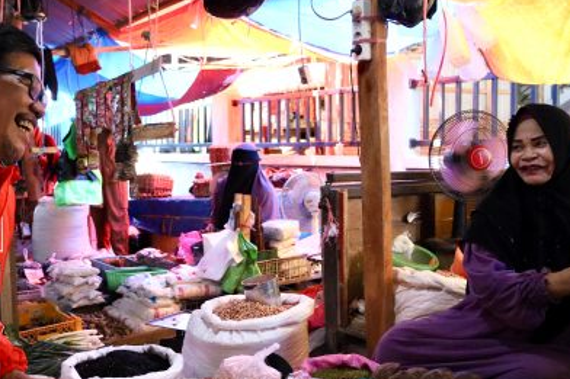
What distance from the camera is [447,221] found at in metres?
5.30

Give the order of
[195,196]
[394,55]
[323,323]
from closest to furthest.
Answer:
[323,323] → [394,55] → [195,196]

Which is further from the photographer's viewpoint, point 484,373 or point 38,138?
point 38,138

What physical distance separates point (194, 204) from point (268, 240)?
10.1 ft

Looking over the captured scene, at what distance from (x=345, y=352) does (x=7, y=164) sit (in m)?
3.18

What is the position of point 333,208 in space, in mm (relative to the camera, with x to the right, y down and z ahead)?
(318, 126, 4322)

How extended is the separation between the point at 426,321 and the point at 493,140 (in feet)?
3.82

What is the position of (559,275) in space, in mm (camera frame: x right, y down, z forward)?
(1094, 344, 2657)

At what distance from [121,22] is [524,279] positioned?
815 centimetres

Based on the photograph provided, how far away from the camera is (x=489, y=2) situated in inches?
181

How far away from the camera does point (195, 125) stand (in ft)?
45.5

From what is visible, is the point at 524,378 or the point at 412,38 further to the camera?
the point at 412,38

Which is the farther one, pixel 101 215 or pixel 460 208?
pixel 101 215

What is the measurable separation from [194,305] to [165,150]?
1016 centimetres

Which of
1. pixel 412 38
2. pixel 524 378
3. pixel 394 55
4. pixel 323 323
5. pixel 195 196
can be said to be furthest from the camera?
pixel 195 196

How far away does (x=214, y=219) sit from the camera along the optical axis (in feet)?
23.9

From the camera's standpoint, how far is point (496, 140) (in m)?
3.76

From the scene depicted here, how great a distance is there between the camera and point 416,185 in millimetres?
5107

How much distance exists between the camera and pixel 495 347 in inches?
116

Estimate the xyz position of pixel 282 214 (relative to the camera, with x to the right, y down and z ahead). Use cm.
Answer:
(-3, 30, 792)

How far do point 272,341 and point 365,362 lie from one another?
46cm

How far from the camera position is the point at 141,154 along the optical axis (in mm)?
15517

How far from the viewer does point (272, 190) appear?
697 cm
